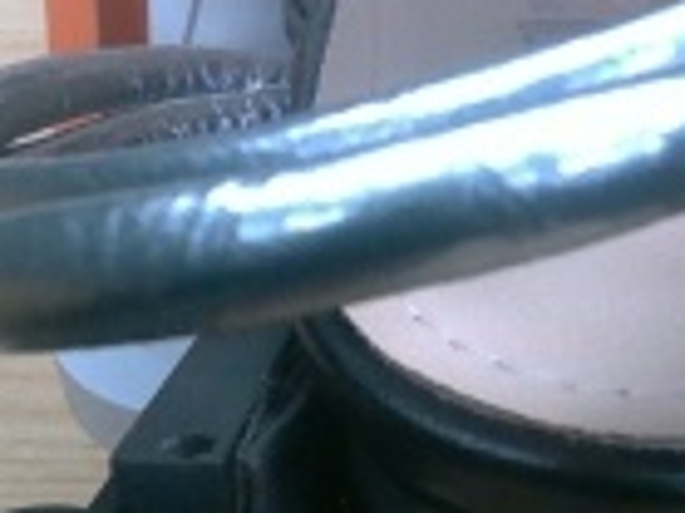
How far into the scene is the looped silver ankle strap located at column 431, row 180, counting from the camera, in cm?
6.2
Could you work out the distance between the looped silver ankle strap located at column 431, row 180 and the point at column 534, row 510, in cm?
2.4
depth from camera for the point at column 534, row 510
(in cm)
7.0
